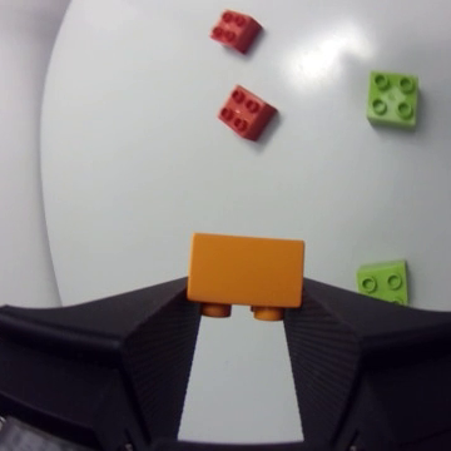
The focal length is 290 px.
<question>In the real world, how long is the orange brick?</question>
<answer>3.2 centimeters</answer>
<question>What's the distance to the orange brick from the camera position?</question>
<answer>7.6 centimeters</answer>
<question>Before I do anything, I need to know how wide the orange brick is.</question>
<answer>1.9 centimeters</answer>
